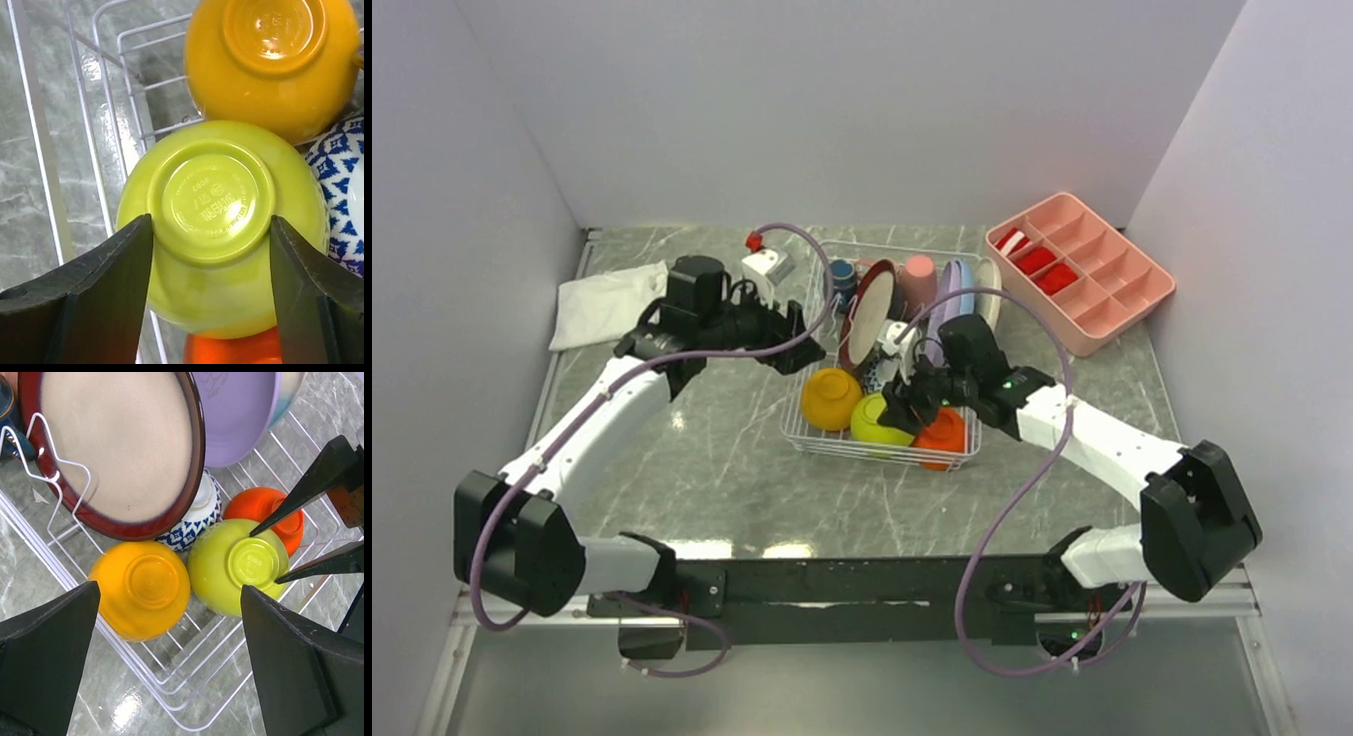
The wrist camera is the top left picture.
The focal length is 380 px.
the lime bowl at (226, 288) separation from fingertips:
2.6 cm.
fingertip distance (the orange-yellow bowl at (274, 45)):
9.7 cm.
